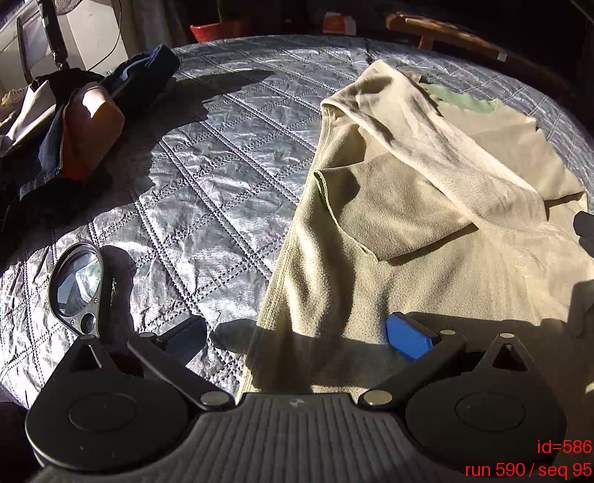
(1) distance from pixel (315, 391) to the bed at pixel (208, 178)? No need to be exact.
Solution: Approximately 18 centimeters.
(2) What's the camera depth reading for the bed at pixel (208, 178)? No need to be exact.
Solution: Approximately 22 centimeters.
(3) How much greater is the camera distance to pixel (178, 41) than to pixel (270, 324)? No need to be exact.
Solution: Approximately 65 centimeters.
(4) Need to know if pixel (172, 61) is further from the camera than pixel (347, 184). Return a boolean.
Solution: True
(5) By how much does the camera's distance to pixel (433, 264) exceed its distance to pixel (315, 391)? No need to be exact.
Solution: Approximately 3 centimeters.
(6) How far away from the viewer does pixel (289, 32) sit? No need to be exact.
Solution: Approximately 82 centimeters.
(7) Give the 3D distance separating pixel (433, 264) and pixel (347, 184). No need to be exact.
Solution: Approximately 8 centimeters.
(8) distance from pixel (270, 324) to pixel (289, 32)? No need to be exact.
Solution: Approximately 112 centimeters.
